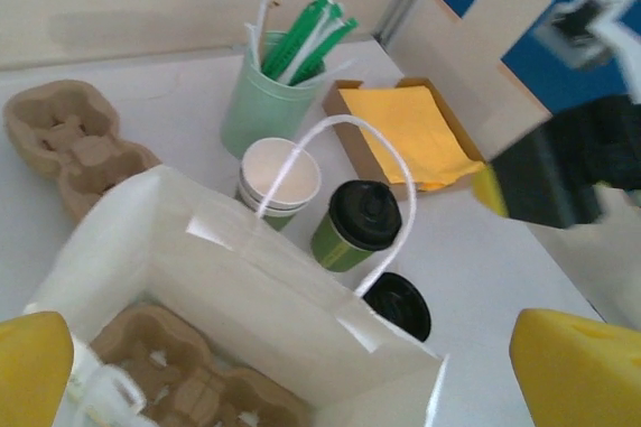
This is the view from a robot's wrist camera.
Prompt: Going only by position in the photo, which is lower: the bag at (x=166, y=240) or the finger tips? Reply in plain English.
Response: In the photo, the finger tips appear lower than the bag at (x=166, y=240).

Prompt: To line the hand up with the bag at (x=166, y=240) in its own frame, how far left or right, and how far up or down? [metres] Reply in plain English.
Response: The sideways and vertical offset from the gripper's axis to the bag at (x=166, y=240) is 0.10 meters to the left and 0.13 meters down.

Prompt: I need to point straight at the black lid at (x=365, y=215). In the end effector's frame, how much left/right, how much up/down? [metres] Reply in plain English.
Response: Go 0.09 meters to the right and 0.19 meters down.

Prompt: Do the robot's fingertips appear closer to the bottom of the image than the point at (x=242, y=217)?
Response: Yes.

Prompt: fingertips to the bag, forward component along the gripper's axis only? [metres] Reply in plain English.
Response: 0.22 meters along the approach axis.

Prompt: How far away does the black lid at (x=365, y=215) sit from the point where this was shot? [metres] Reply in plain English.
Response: Approximately 0.49 meters.

